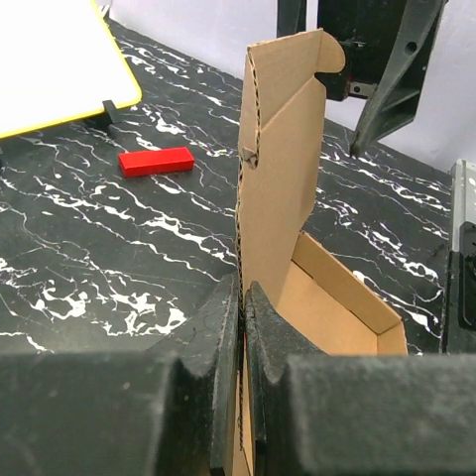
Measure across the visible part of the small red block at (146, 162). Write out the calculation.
True span ≈ 8.8 cm
Edges: (120, 165), (192, 157)
Apparent span = sqrt((192 - 120)^2 + (165 - 157)^2) = 72 px
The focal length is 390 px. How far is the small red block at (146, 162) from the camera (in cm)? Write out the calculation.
Distance from the camera = focal length * true span / apparent span = 390 * 8.8 / 72 = 47.7 cm
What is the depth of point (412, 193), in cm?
58.3
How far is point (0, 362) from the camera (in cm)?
3.3
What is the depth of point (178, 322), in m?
0.34
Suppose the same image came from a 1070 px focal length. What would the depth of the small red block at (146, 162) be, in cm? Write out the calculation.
Distance from the camera = focal length * true span / apparent span = 1070 * 8.8 / 72 = 130.8 cm
